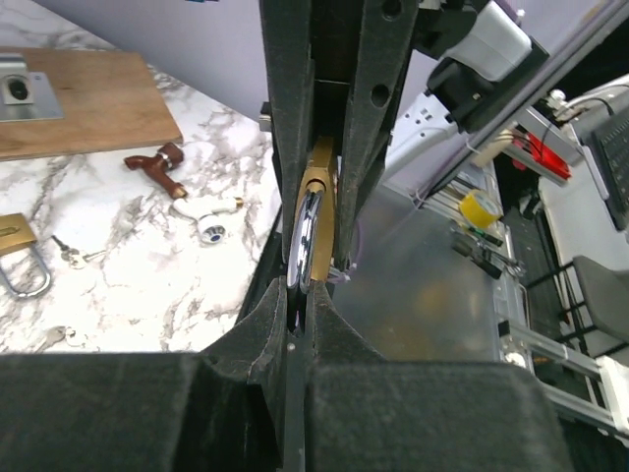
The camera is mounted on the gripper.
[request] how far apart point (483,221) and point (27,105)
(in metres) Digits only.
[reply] 0.926
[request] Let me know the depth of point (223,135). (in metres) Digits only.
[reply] 0.744
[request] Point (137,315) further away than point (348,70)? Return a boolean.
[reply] True
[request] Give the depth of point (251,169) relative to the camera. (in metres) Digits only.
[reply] 0.729
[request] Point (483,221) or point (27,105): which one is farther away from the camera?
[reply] point (483,221)
